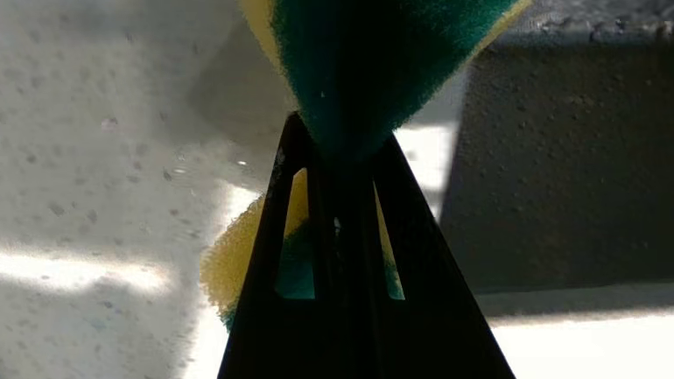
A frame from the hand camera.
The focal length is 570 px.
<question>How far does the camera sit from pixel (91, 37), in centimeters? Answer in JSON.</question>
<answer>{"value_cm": 12.9}</answer>
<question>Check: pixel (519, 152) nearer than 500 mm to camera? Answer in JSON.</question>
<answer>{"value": true}</answer>
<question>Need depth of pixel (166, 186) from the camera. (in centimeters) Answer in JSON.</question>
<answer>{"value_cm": 15.9}</answer>
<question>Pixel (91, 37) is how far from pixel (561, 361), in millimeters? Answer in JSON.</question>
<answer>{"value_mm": 213}</answer>
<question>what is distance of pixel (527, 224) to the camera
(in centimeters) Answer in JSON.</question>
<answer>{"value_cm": 26.6}</answer>
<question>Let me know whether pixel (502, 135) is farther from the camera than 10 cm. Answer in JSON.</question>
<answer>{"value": true}</answer>
